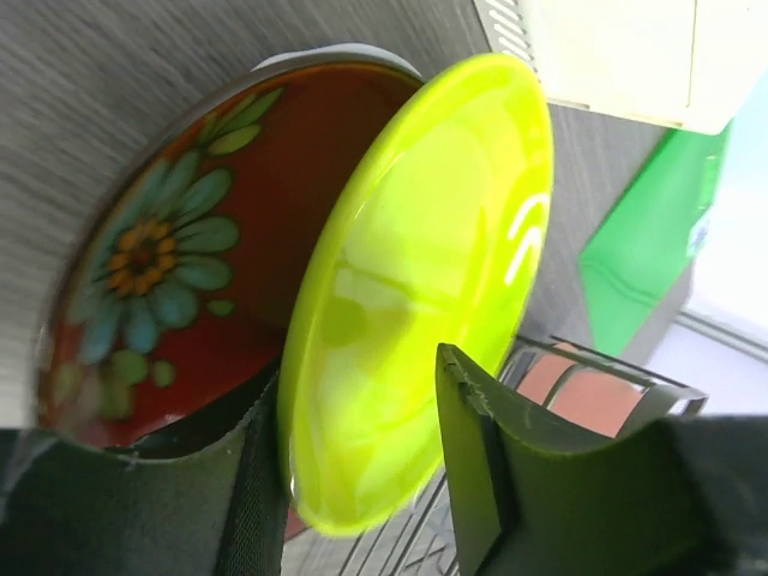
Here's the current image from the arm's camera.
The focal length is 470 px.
- What advance is still needed to bring the fingertips level with the yellow-green plate at (420, 239) in millimeters? A rough figure will do. Say it as you would aloud.
- Twenty-seven millimetres
- left or right of the jaws: the red plate at (156, 252)
- Left
- Is the yellow-green plate at (420, 239) on the left or right of the gripper as seen in the photo?
- Right
- Estimate the distance between the camera and the red plate at (156, 252). Give it in millimeters. A rough figure will do. Say it as you would aloud.
- One hundred three millimetres
